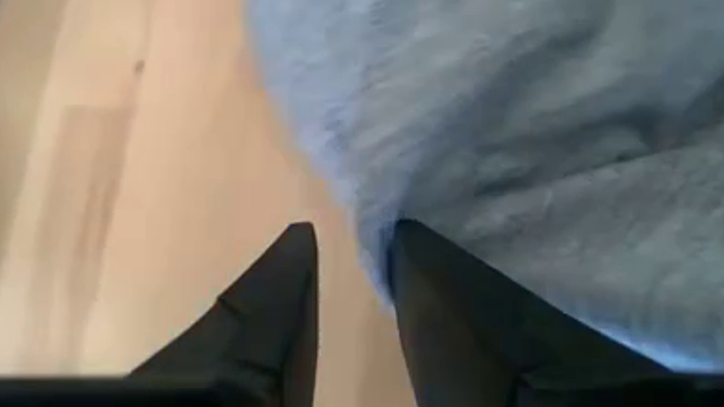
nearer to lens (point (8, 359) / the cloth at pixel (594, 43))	the cloth at pixel (594, 43)
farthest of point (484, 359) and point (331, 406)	point (331, 406)
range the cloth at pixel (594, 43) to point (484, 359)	0.095 metres
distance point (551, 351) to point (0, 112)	0.237 metres
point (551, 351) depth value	0.065 metres
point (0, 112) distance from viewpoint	0.227 metres
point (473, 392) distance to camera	0.074 metres
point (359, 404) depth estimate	0.162 metres
